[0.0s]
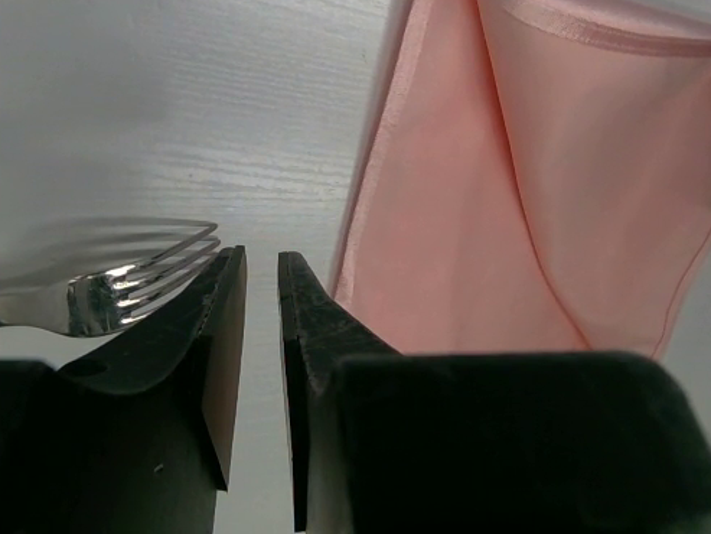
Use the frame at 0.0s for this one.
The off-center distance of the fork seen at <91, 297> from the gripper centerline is 5.9 cm left.
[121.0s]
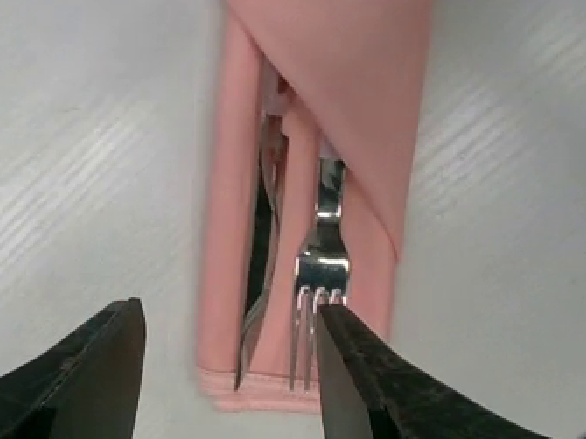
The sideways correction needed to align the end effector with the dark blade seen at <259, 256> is 0.8 cm right.
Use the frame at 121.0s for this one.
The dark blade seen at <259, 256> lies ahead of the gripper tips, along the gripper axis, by 9.8 cm.
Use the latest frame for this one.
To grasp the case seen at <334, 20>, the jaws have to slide right.
